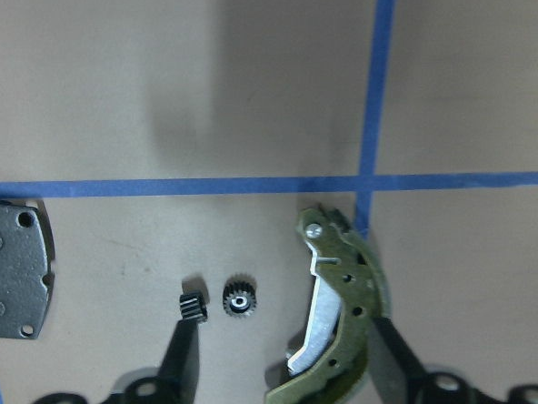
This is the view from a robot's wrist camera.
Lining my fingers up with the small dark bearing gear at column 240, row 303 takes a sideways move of 0.7 in to the left.
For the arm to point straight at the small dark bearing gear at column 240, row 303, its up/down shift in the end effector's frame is 1.1 in down.
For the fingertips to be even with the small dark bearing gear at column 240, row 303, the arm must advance 4.0 in.
